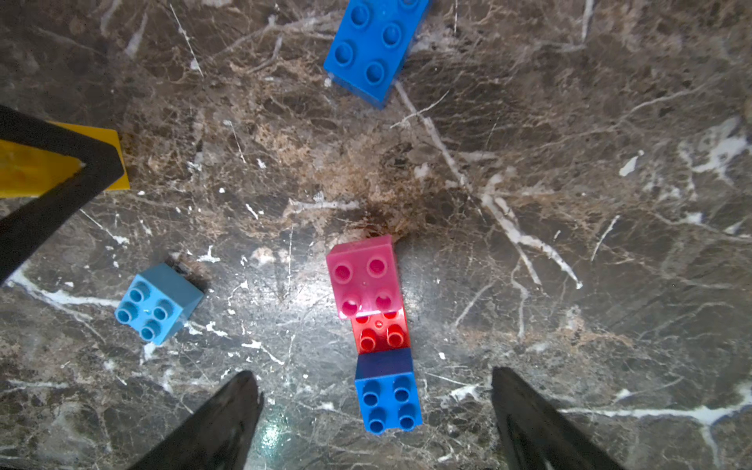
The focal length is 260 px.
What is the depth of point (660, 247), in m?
0.154
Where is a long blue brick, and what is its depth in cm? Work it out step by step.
Pixel: (374, 44)
Endpoints: (340, 25), (405, 55)
Span in the image = sqrt((405 - 340)^2 + (55 - 25)^2) = 72 px
True span: about 3.3 cm
Distance = focal length * true span / span in the image = 260 * 3.3 / 72 = 11.9 cm
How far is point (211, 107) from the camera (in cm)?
14.9
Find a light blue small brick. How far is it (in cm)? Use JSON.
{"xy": [156, 303], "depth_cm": 15.4}
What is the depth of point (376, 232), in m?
0.160
